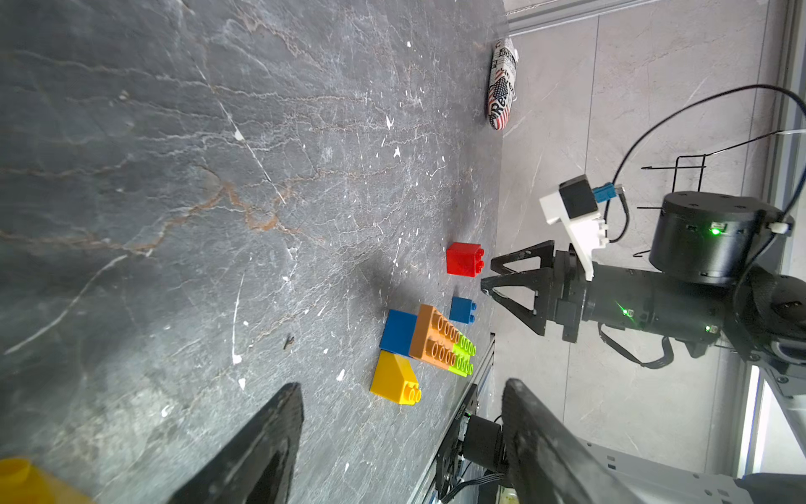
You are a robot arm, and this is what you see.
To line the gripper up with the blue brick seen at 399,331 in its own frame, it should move 2 millimeters to the left and 84 millimeters down.
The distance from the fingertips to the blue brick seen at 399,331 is 145 millimeters.
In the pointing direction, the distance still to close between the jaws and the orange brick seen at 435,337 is 95 millimeters.
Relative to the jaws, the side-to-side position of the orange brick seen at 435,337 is 25 millimeters to the right.
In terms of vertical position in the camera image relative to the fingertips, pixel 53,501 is further down.
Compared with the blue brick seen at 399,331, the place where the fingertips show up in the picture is lower.
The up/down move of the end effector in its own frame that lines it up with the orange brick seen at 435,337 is 66 millimeters down.
